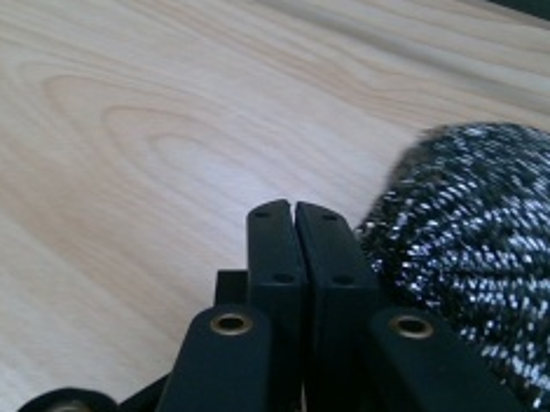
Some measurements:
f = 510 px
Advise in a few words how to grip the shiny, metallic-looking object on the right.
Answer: Open the jaws wide and squeeze gently
Is the scrubber located at (x=516, y=251) or the spot at (x=101, y=5) the nearer one? Reply in plain English.
Answer: Between the spot at (x=101, y=5) and the scrubber located at (x=516, y=251), the nearer to the camera turns out to be the scrubber located at (x=516, y=251).
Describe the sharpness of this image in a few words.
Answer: Somewhat soft and grainy
Can you estimate how far the scrubber located at (x=516, y=251) is from the spot at (x=202, y=43)? Reply in plain English.
Answer: The distance of the spot at (x=202, y=43) from the scrubber located at (x=516, y=251) is about 13.4cm.
Tell me if the spot at (x=139, y=5) is farther away than the spot at (x=345, y=312).
Answer: Yes.
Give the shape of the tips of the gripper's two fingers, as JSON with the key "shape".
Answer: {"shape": "rounded"}
